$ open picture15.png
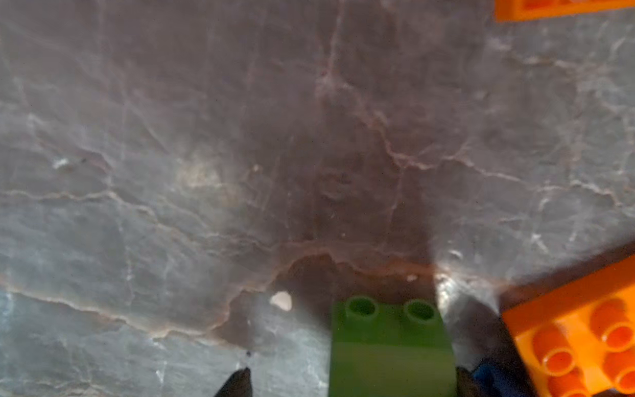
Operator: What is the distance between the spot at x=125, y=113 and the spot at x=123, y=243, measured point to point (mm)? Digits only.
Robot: 34
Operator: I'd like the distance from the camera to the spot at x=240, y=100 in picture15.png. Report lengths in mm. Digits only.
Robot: 83
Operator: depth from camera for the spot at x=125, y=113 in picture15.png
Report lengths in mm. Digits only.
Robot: 87
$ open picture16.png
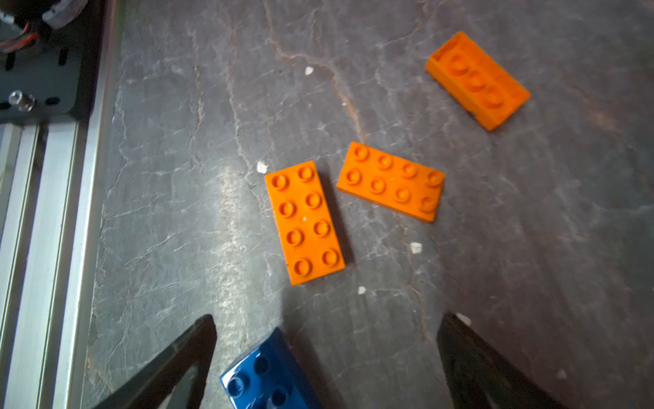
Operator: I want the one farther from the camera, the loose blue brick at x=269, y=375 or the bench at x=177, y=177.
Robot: bench
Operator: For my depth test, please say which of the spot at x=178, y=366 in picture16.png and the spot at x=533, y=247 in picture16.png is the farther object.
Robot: spot at x=533, y=247 in picture16.png
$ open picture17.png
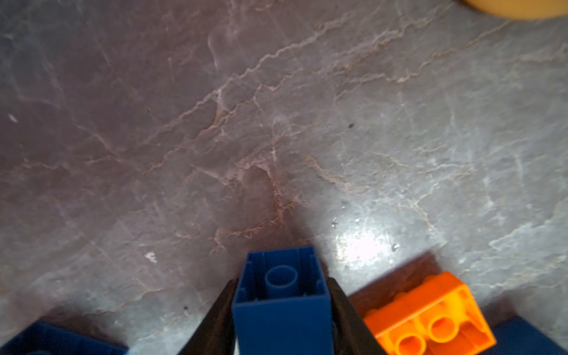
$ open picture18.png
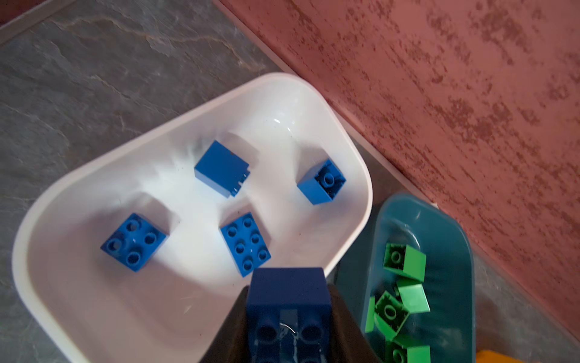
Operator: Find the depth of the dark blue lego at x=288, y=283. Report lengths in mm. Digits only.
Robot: 81
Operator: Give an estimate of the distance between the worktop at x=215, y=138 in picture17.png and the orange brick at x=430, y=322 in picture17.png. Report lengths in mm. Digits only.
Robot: 120
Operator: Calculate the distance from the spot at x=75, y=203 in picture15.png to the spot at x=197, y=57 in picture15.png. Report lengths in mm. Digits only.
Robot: 50
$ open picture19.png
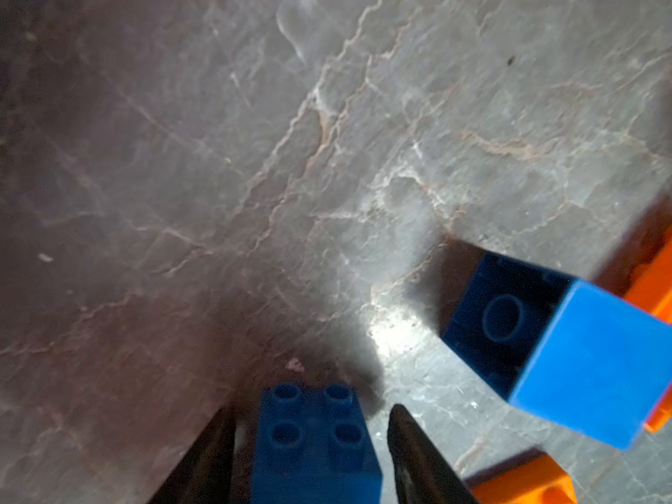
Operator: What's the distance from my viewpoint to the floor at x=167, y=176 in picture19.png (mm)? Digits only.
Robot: 80
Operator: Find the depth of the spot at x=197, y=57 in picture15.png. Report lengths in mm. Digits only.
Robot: 81
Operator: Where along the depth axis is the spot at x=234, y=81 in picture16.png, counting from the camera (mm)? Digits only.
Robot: 176
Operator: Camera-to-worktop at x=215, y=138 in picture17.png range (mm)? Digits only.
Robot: 87
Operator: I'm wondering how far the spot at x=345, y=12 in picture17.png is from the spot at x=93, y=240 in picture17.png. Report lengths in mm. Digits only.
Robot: 145
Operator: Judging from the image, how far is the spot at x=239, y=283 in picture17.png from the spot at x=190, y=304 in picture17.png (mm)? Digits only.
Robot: 42
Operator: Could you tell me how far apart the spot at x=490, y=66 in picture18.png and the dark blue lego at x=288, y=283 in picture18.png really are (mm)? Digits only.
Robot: 257
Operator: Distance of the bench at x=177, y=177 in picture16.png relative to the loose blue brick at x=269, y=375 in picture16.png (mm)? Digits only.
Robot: 132
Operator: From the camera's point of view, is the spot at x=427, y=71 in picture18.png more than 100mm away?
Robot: Yes
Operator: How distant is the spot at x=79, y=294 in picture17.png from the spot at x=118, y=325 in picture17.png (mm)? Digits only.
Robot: 23
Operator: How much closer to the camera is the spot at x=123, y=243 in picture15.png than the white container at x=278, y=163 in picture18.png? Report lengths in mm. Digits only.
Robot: 143
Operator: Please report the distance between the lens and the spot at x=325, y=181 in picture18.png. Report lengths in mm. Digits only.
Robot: 218
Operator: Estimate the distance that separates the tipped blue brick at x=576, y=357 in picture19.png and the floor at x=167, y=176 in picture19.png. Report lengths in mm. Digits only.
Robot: 113
